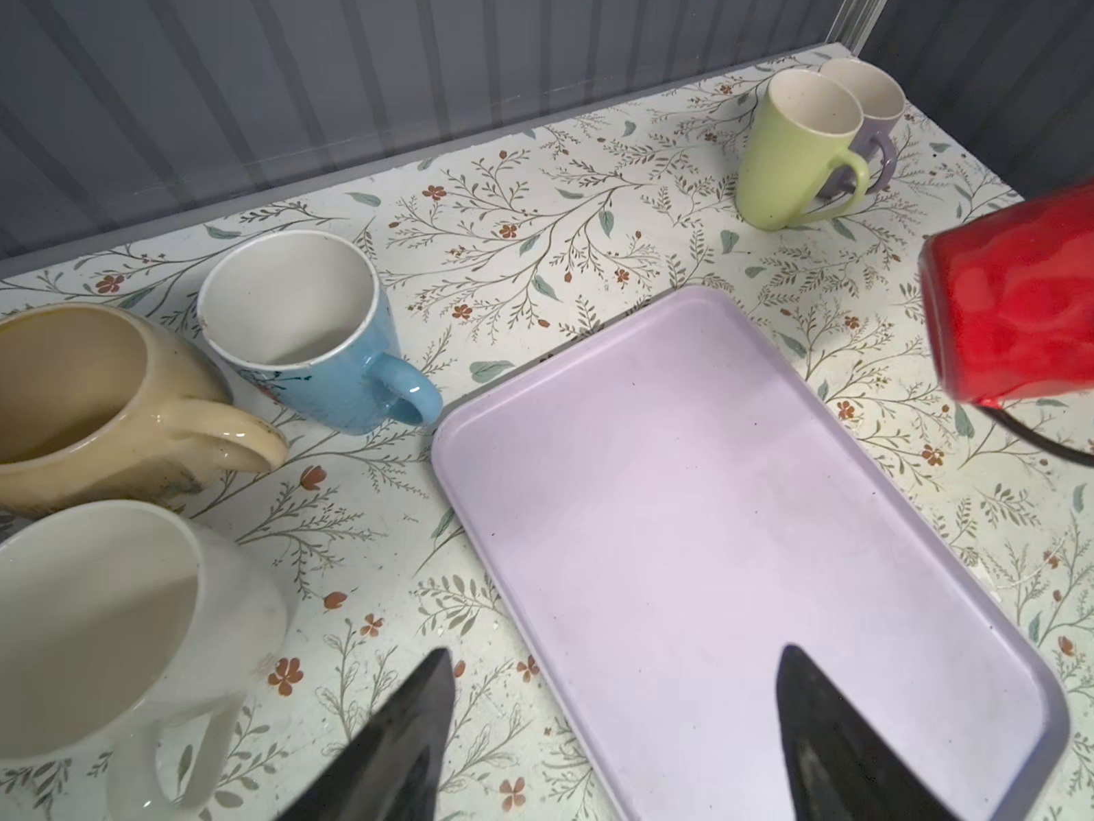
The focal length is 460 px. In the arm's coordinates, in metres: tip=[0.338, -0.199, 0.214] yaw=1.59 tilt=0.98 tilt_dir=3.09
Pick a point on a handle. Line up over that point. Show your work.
Handle: pixel (131, 779)
Spot straight below the gripper: (571, 683)
Error right in the picture ≈ -0.151 m
Error up in the picture ≈ -0.026 m
Picture right, in the arm's axes = (cos(yaw), sin(yaw)) = (cos(1.59), sin(1.59)) = (-0.019, 1.000)
Picture up, in the arm's axes = (-sin(yaw), cos(yaw)) = (-1.000, -0.019)
Move = error right · picture right + error up · picture up = -0.151 · (-0.019, 1.000) + (-0.026) · (-1.000, -0.019) = (0.029, -0.151) m
Goal = tip + move = (0.338, -0.199) + (0.029, -0.151) = (0.367, -0.350) m
Length of the move = √(0.029² + (-0.151)²) = 0.154 m
Lined up before the move (within 0.02 m)? 0.154 ≥ 0.02, so no
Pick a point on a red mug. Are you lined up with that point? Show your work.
Red mug: pixel (1031, 279)
Spot straight below the gripper: (571, 683)
Error right in the picture ≈ 0.178 m
Error up in the picture ≈ 0.135 m
Picture right, in the arm's axes = (cos(yaw), sin(yaw)) = (cos(1.59), sin(1.59)) = (-0.019, 1.000)
Picture up, in the arm's axes = (-sin(yaw), cos(yaw)) = (-1.000, -0.019)
Move = error right · picture right + error up · picture up = 0.178 · (-0.019, 1.000) + 0.135 · (-1.000, -0.019) = (-0.138, 0.175) m
Goal = tip + move = (0.338, -0.199) + (-0.138, 0.175) = (0.200, -0.024) m
Length of the move = √((-0.138)² + 0.175²) = 0.223 m
Lined up (within 0.02 m)? 0.223 ≥ 0.02, so no
